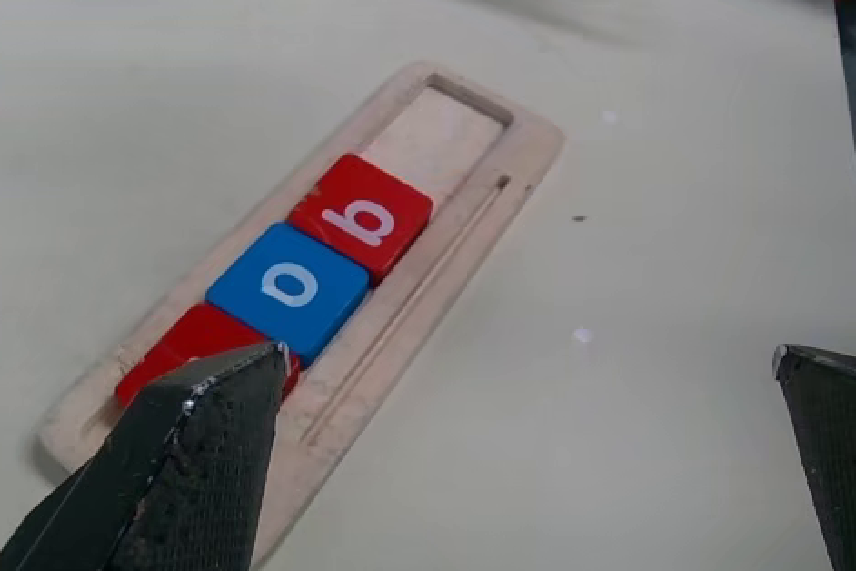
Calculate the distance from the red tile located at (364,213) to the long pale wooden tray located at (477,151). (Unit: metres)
0.050 metres.
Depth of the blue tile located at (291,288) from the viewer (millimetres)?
181 millimetres.
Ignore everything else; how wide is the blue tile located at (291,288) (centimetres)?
3.1 centimetres.
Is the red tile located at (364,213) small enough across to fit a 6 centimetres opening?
Yes.
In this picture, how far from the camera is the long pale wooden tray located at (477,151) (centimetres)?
22.7 centimetres.
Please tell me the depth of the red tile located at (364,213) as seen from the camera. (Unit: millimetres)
197 millimetres.
